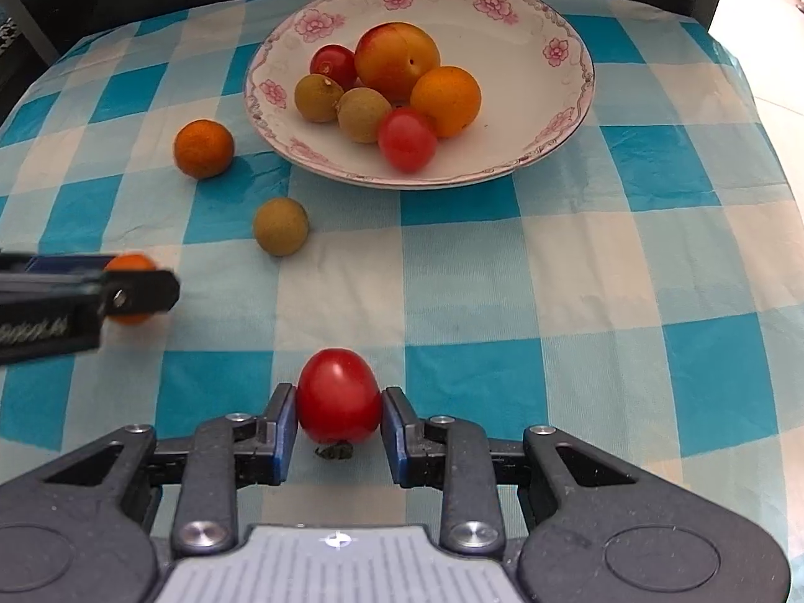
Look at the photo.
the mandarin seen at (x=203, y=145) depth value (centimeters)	22.3
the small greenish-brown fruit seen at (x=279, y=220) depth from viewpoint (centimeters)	20.0
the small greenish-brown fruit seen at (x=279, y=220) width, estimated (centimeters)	2.5
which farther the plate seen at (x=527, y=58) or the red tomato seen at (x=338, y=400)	plate
